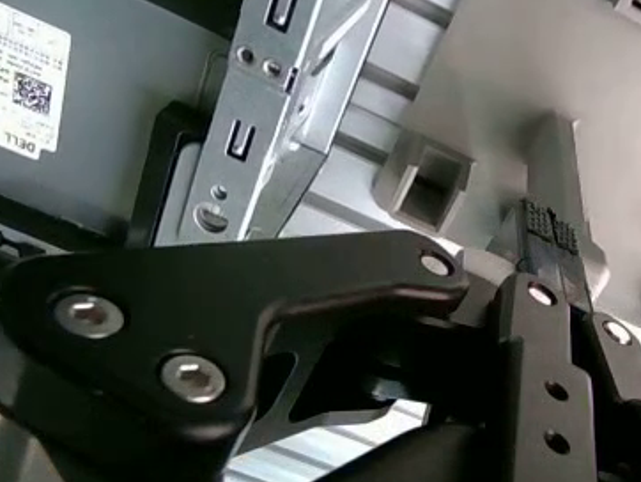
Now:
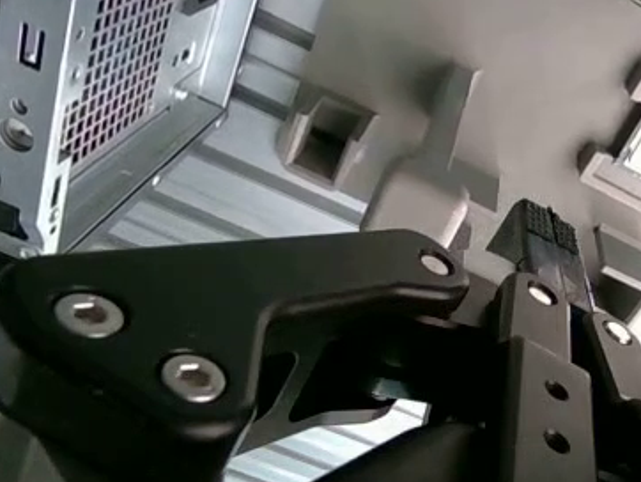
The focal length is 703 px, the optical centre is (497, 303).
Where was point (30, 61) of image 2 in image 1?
[237, 153]
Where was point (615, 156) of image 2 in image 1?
out of view
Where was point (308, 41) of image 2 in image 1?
[412, 92]
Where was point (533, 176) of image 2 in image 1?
[620, 218]
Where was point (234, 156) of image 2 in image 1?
[330, 199]
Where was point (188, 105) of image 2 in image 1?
[297, 155]
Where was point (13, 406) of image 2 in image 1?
on the gripper
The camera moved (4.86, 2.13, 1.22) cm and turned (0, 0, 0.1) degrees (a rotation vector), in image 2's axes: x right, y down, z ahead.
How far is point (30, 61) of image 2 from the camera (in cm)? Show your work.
Match in image 1: (237, 153)
Lens distortion: small
Corrected for the turn = (237, 153) rotated by (0, 0, -0.1) degrees = (237, 153)
Parallax in x = 237 - 30 = 207 px
Pixels from centre = 237 - 497 = -260 px
Depth = (focal length * move right - pixels from centre * move ahead) / parallax = (703 * 4.86 - (-260) * 1.22) / 207 = (3416.58 - (-317.2)) / 207 = 3733.78 / 207 = 18.0 cm
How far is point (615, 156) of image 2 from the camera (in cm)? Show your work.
Match in image 1: out of view, so can't triangulate
Estimated depth ~ 35.5 cm
